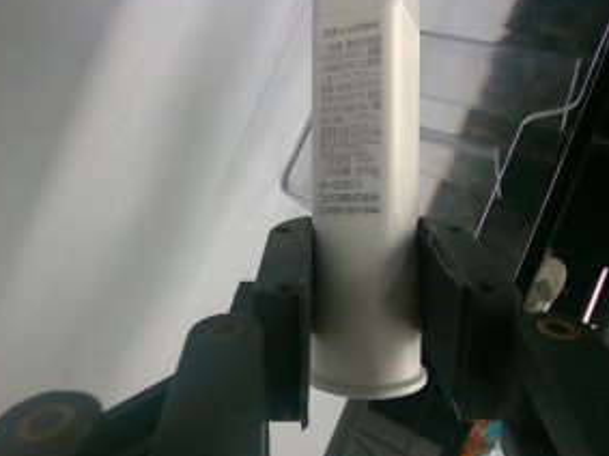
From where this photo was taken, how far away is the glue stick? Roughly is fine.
Approx. 8 centimetres.
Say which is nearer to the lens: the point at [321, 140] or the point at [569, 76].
The point at [321, 140].
